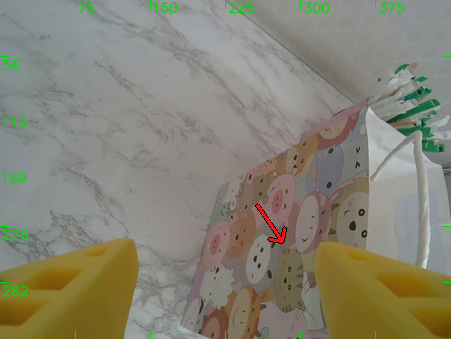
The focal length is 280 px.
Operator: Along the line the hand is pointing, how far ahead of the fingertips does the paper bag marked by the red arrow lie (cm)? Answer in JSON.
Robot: {"value_cm": 12.9}
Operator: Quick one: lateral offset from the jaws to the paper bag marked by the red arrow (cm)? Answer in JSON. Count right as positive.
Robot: {"right_cm": 5.2}
